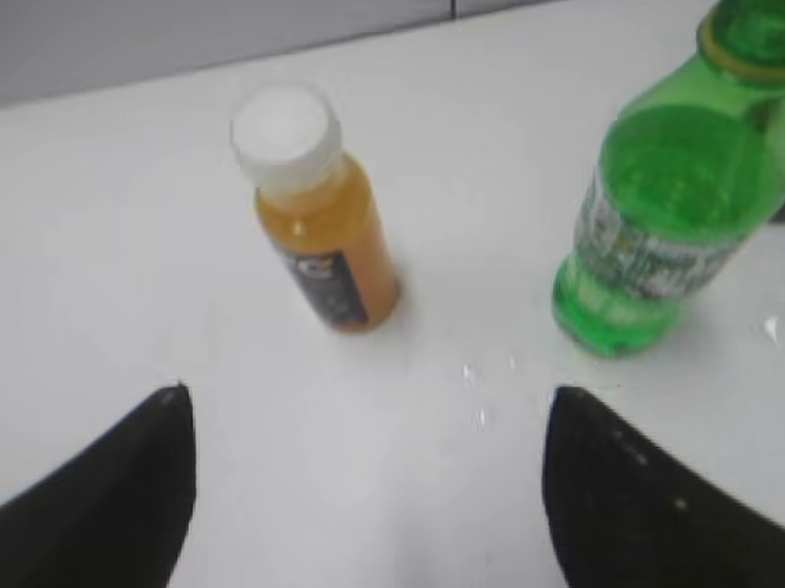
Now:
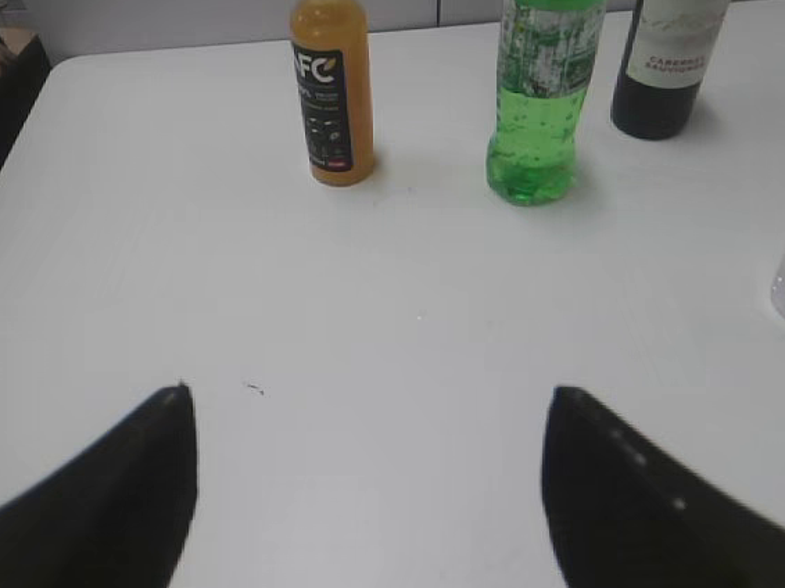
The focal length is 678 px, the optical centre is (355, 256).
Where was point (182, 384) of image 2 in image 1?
on the gripper
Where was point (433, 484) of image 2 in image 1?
out of view
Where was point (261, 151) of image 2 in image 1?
[249, 275]
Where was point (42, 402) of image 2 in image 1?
out of view
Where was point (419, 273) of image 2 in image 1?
[475, 491]
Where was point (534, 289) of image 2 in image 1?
hidden
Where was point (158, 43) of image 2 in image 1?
[94, 82]
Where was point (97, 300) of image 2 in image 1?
hidden
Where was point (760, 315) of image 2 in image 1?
out of view
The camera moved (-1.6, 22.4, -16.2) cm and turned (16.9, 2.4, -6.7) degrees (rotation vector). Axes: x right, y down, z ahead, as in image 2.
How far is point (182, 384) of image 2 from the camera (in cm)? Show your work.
Same point in image 1: it moves with the camera, so can't triangulate
Depth by eye ≈ 42.3 cm
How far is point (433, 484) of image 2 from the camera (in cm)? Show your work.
Same point in image 1: out of view, so can't triangulate
Depth by eye ≈ 37.1 cm
